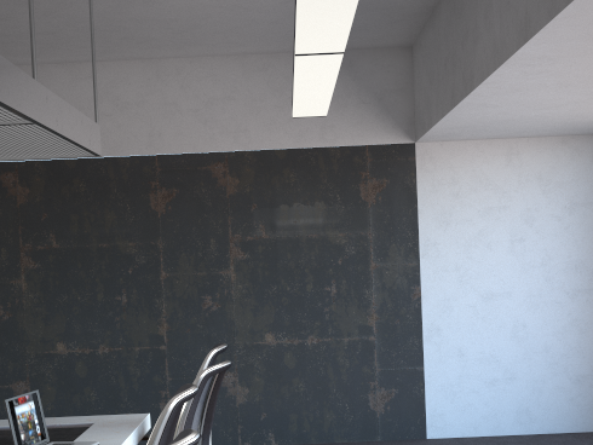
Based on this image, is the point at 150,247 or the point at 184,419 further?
the point at 150,247

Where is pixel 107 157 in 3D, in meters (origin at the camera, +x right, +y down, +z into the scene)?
(-1.62, -0.55, 9.20)

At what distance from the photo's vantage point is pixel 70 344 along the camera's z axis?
9.15 meters

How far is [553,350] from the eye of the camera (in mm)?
9184

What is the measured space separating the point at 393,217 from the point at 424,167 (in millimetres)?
492

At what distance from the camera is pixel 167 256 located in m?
9.18

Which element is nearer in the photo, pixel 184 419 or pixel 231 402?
pixel 184 419

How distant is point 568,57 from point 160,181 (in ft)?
15.0

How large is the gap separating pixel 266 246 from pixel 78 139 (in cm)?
343

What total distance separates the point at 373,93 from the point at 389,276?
156cm

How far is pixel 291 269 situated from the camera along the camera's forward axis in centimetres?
919

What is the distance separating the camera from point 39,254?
30.1 feet

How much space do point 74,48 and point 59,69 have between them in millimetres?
628

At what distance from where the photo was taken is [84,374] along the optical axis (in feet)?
30.0

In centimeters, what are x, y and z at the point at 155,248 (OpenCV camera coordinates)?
(-121, 22, 918)

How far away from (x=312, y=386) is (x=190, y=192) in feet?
6.44

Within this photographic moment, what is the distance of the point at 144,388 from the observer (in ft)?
30.0

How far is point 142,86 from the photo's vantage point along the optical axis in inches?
363

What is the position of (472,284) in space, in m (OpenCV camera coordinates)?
(1.51, 0.54, 9.20)

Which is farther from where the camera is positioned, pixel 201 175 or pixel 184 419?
pixel 201 175

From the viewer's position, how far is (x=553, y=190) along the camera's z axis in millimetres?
9224
